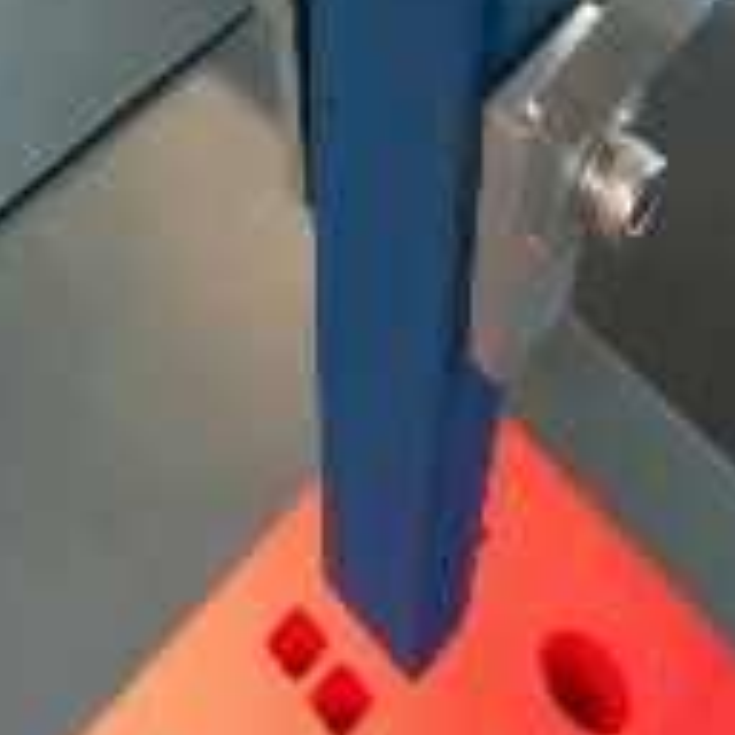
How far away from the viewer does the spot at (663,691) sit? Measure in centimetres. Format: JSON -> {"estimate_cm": 33.7}
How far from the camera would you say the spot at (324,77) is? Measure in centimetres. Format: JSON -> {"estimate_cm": 13.7}
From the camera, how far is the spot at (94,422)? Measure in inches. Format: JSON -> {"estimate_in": 17.7}
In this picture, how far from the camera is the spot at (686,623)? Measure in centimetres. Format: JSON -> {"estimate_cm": 35.0}
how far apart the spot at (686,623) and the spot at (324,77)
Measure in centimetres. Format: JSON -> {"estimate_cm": 27.4}
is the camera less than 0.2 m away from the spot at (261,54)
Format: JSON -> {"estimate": false}
